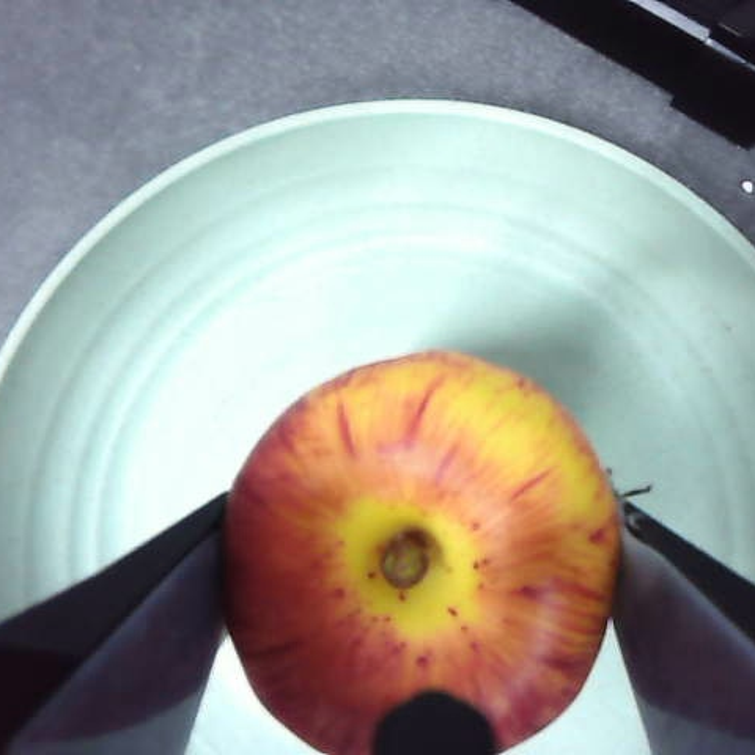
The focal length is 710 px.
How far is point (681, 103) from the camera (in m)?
0.186
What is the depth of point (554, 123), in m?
0.163
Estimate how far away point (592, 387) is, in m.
0.177
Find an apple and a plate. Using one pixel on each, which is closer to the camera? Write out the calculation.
Apple: pixel (422, 534), depth ≈ 10.3 cm
Plate: pixel (332, 239), depth ≈ 18.2 cm
Depths: 10.3 < 18.2
Closer: apple
